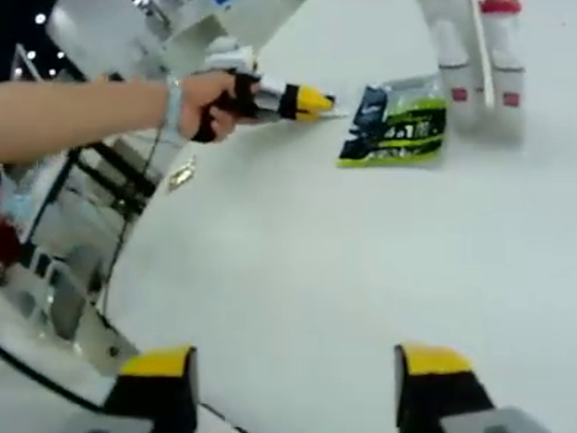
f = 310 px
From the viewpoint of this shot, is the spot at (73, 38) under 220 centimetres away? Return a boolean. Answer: false
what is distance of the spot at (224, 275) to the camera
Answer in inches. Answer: 12.8 inches
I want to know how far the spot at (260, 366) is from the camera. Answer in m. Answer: 0.241 metres
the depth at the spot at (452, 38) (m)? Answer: 0.191 metres
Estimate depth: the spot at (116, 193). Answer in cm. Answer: 147.8 centimetres
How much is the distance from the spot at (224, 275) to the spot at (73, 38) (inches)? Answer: 190.0 inches
